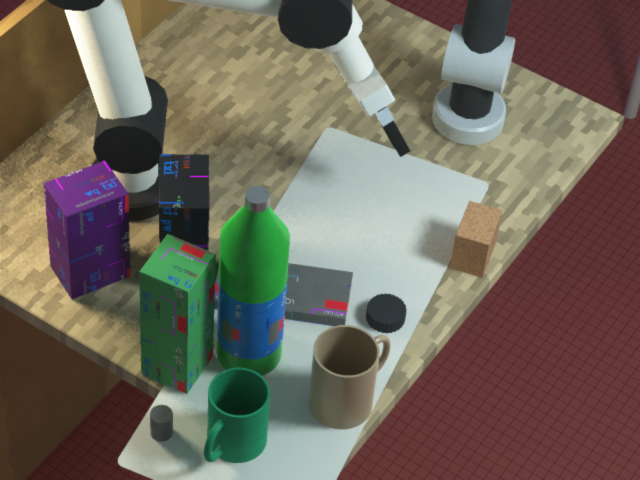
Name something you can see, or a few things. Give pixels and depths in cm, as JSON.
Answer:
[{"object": "box", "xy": [88, 229], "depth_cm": 239.0}, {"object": "cylinder", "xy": [161, 423], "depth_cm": 229.9}]

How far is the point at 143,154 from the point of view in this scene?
248.7 cm

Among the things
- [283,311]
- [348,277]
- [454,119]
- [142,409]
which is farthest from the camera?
[142,409]

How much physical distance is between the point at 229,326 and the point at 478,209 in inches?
16.62

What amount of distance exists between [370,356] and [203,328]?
0.720 feet

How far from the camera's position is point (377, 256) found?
8.405 feet

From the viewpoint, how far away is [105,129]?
96.57 inches

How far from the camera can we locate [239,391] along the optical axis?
232.4 cm

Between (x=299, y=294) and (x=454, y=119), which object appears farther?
(x=454, y=119)

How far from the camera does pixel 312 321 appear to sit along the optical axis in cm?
247.1

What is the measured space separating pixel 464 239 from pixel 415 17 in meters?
0.54

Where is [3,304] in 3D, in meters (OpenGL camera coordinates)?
(-0.436, -0.089, -2.489)

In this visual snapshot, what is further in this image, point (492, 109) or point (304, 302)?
point (492, 109)

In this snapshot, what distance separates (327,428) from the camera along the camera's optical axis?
7.739 feet

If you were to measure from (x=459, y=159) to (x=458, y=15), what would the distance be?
1.48 m

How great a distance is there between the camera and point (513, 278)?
3.61 metres

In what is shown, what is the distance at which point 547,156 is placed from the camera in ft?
8.91

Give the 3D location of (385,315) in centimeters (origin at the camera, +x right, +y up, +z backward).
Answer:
(8.9, -10.3, -246.5)
